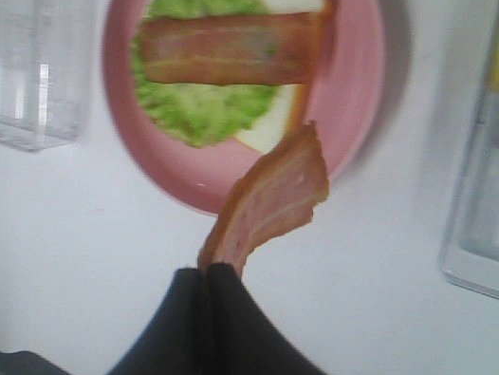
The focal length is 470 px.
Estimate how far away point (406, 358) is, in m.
0.306
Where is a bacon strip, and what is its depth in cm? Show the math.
Pixel: (267, 49)
Edge pixels: (231, 15), (233, 82)
Span in the image = √((233 − 231)² + (82 − 15)²) = 67 px
Physical span ≈ 4.2 cm
Depth = focal length × physical span ÷ span in the image = 470 × 4.2 ÷ 67 = 29.5 cm
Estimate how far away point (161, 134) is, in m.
0.368
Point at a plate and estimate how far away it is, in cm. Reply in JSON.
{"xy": [198, 176], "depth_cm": 35.7}
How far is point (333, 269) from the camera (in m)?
0.323
